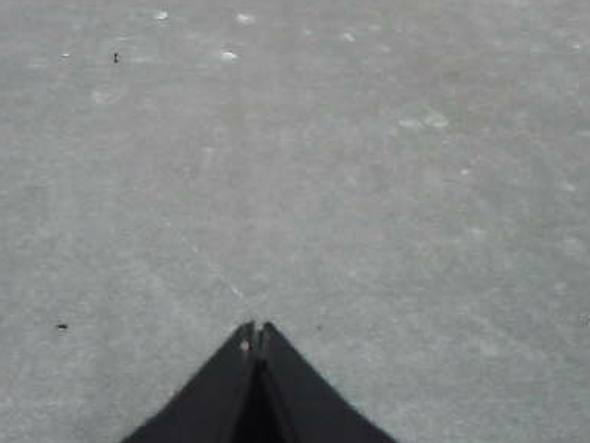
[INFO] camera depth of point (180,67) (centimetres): 47.2
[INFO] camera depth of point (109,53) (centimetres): 47.7
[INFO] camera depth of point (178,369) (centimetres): 26.3
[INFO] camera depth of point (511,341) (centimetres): 29.5
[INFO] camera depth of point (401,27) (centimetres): 57.1
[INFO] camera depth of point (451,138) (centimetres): 42.8
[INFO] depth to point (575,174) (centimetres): 40.9
